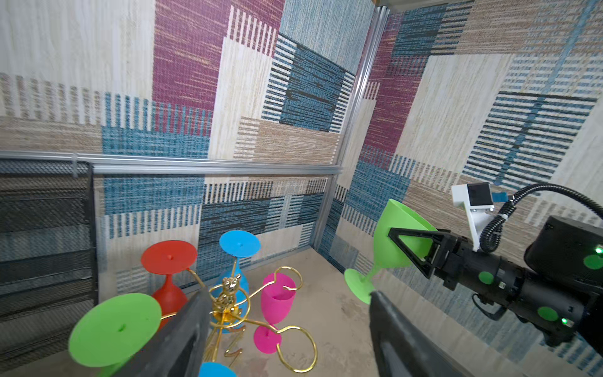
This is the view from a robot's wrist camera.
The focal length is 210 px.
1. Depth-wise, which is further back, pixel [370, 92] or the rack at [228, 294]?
Pixel [370, 92], by depth.
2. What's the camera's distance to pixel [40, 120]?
About 35.8 cm from the camera.
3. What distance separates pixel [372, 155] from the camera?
Depth: 82.5 cm.
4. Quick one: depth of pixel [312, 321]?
About 64.6 cm from the camera.
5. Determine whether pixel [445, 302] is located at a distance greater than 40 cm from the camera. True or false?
true
